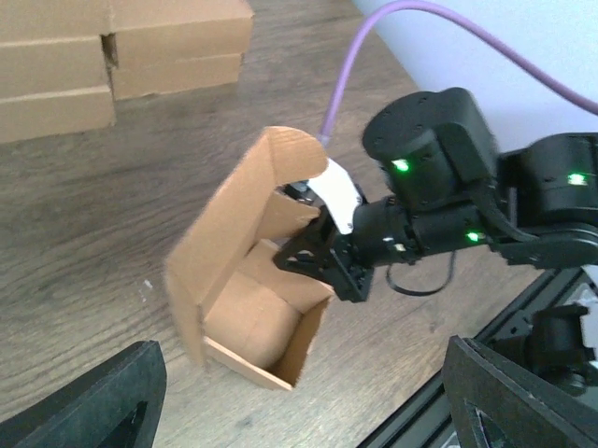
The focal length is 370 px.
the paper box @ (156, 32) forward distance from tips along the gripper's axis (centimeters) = 39.9
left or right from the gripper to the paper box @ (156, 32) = left
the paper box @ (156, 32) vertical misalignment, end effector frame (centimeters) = up: 10.0
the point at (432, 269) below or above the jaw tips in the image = above
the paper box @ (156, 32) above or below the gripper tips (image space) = above
